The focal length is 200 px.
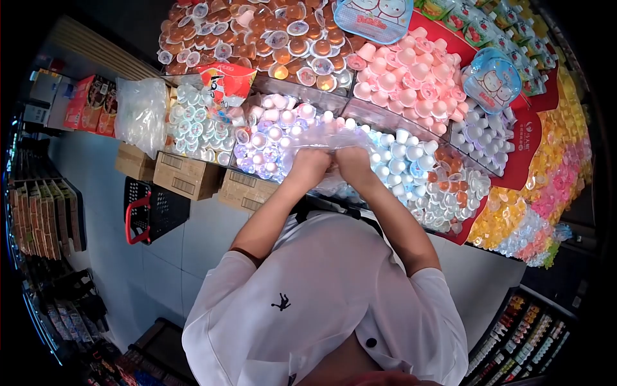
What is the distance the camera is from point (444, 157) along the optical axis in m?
0.482

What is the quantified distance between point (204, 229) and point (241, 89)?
137.8cm

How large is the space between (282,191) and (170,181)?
767 millimetres

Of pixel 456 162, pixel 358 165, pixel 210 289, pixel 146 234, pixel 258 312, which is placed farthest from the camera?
pixel 146 234

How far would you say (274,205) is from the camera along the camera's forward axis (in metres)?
0.442

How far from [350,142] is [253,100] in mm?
324

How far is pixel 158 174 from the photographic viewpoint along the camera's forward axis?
32.97 inches

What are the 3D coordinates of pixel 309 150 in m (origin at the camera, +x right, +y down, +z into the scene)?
(0.007, -0.098, 0.468)

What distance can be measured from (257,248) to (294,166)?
0.679 ft

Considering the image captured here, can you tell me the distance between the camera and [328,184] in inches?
21.00

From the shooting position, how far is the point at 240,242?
0.417 metres

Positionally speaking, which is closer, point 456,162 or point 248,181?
point 456,162

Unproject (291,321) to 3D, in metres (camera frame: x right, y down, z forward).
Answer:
(-0.018, 0.159, 0.203)

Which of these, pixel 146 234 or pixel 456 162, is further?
pixel 146 234

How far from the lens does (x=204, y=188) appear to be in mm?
887

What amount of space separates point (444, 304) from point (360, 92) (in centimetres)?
47.0

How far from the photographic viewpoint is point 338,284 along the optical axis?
0.256 m

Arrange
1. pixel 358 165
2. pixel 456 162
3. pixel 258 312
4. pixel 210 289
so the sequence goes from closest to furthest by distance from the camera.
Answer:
pixel 258 312, pixel 210 289, pixel 358 165, pixel 456 162

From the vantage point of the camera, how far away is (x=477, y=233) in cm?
57.0

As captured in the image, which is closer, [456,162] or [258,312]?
[258,312]

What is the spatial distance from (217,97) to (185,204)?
1.351 meters

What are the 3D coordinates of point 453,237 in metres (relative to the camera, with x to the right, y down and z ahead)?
(0.629, 0.199, 0.653)

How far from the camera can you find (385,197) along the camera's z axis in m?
0.401
